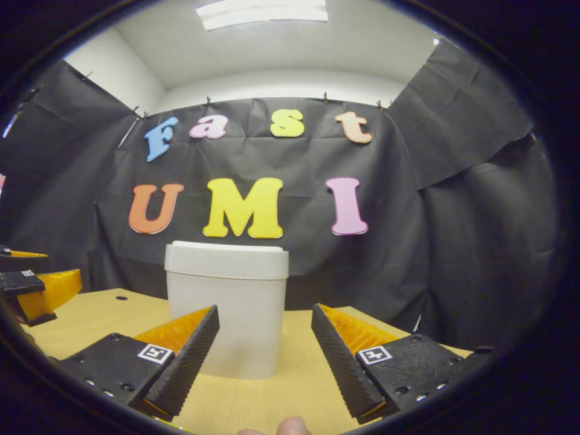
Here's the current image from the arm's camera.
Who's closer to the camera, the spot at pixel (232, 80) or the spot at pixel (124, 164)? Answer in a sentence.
From the camera's viewpoint, the closer of the spot at pixel (232, 80) and the spot at pixel (124, 164) is the spot at pixel (124, 164).
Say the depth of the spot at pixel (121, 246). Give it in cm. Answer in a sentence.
The camera sees the spot at pixel (121, 246) at a depth of 69.7 cm.
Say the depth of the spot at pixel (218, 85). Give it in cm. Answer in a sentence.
In this image, the depth of the spot at pixel (218, 85) is roughly 139.1 cm.
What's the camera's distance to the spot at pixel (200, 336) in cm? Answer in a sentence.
The spot at pixel (200, 336) appears at a camera distance of 9.4 cm.
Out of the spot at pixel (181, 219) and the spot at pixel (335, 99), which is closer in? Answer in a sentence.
Out of the spot at pixel (181, 219) and the spot at pixel (335, 99), closest to the camera is the spot at pixel (181, 219).
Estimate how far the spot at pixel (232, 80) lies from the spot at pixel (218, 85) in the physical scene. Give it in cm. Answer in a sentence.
The spot at pixel (232, 80) lies at a distance from the spot at pixel (218, 85) of about 15.2 cm.
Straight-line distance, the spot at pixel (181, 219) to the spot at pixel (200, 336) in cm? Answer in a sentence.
The spot at pixel (181, 219) and the spot at pixel (200, 336) are 82.3 cm apart.
